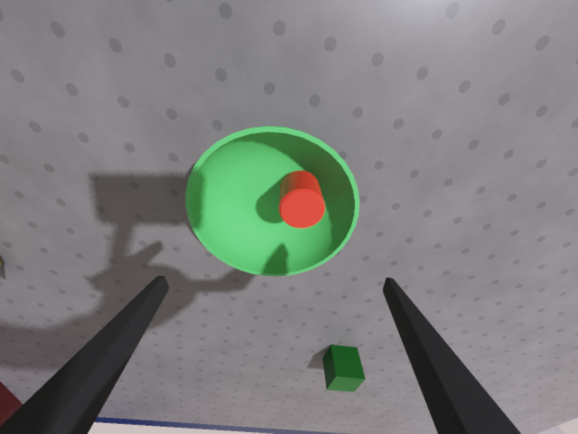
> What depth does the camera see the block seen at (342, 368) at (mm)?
around 302 mm
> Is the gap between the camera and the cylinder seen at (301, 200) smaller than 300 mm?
yes
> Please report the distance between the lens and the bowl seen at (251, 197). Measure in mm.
around 192 mm
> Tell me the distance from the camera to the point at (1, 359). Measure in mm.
around 339 mm
